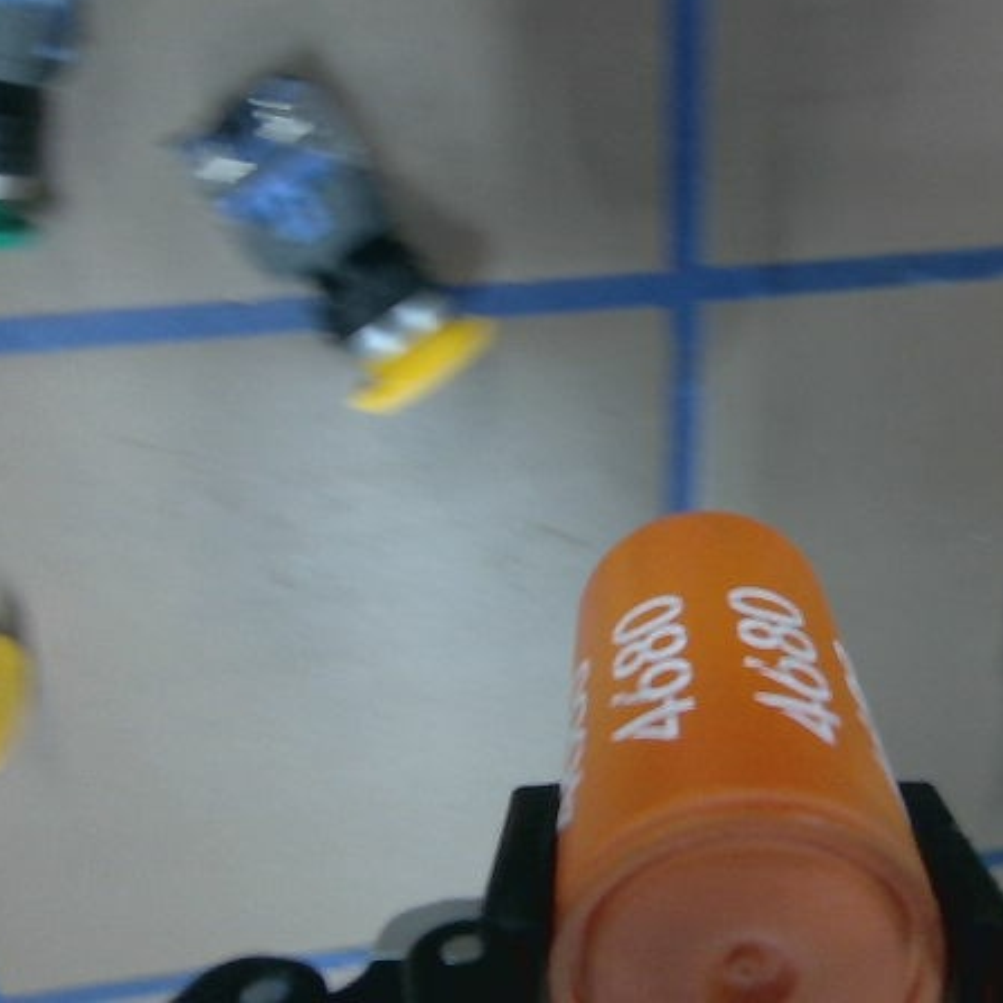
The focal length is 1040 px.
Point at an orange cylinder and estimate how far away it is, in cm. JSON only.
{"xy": [739, 867], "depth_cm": 11.5}
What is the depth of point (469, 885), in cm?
36.9
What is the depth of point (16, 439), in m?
0.28
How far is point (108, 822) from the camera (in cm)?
33.4
